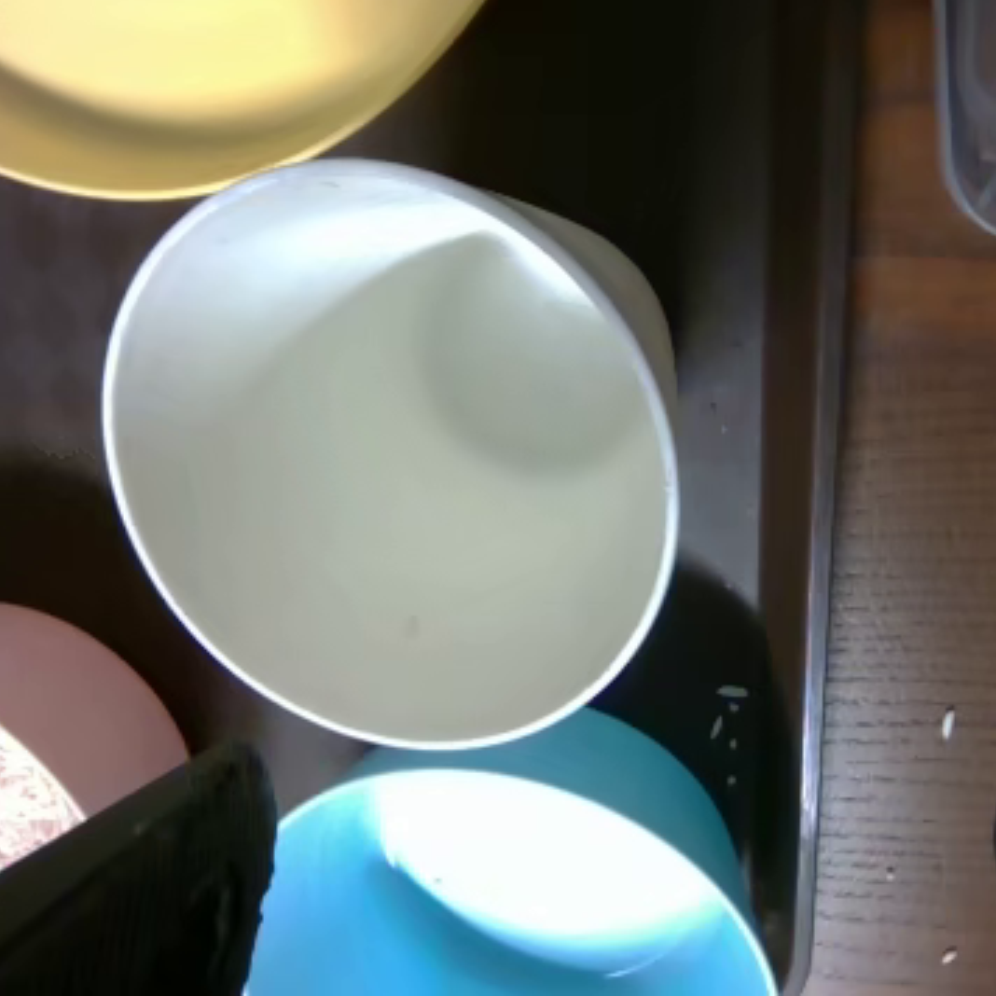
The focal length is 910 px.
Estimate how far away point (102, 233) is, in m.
0.198
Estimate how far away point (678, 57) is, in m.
0.169
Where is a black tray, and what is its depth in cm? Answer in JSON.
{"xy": [642, 104], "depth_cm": 17.2}
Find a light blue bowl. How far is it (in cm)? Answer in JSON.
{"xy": [510, 868], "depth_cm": 23.6}
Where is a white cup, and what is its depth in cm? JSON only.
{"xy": [393, 367], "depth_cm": 18.1}
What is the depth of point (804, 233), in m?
0.175
